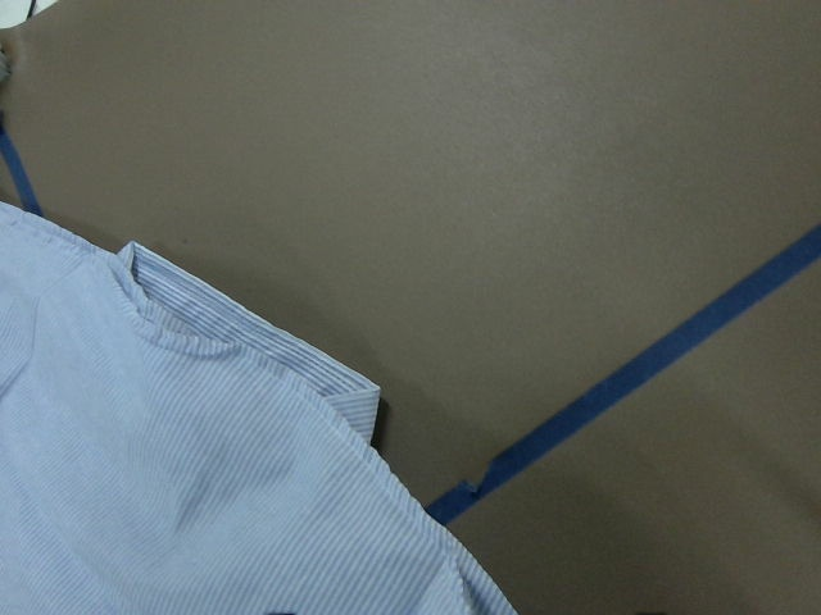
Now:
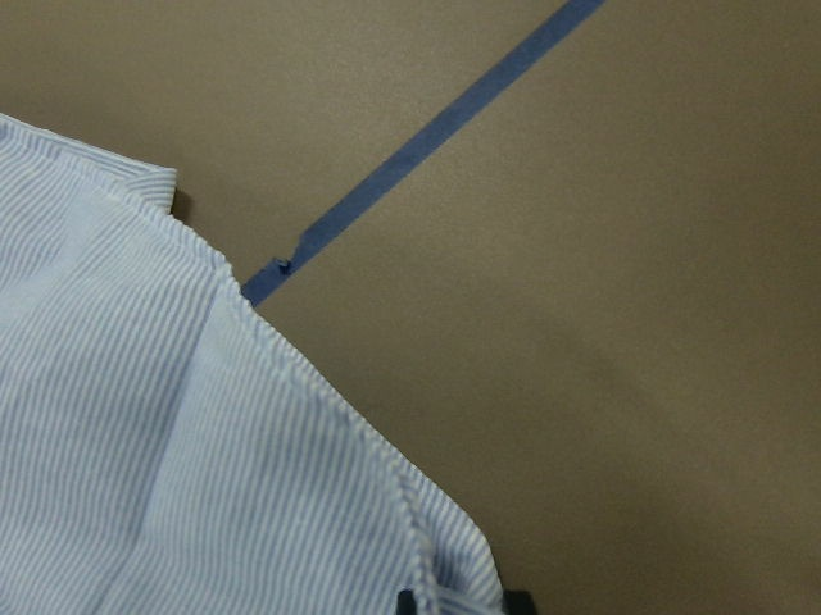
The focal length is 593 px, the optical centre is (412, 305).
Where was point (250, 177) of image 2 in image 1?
[443, 393]
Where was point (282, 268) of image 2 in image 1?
[473, 493]
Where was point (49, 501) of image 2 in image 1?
out of view
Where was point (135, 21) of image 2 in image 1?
[332, 208]
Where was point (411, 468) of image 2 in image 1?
out of view
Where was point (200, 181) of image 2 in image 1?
[397, 387]
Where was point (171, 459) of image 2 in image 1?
out of view
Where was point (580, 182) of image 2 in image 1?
[761, 461]
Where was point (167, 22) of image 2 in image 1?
[362, 215]
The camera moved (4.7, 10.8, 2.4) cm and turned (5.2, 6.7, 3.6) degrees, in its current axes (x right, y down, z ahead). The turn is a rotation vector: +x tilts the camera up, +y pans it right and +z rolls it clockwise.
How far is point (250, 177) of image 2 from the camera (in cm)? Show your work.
Match in image 1: (443, 393)
Lens distortion: small
Without the rotation = (443, 393) rotated by (-5.2, -6.7, -3.6) degrees = (381, 449)
Disparity in y = 449 - 177 = 272 px
Pixels from centre = 449 - 305 = 144 px
Depth = (focal length * move down - pixels from centre * move ahead) / disparity = (593 * 10.8 - 144 * 2.4) / 272 = (6404.4 - 345.6) / 272 = 6058.8 / 272 = 22.3 cm
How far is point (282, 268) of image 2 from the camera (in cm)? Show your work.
Match in image 1: (473, 493)
Lens distortion: small
Without the rotation = (473, 493) rotated by (-5.2, -6.7, -3.6) degrees = (418, 551)
Disparity in y = 551 - 268 = 283 px
Pixels from centre = 551 - 305 = 246 px
Depth = (focal length * move down - pixels from centre * move ahead) / disparity = (593 * 10.8 - 246 * 2.4) / 283 = (6404.4 - 590.4) / 283 = 5814 / 283 = 20.5 cm
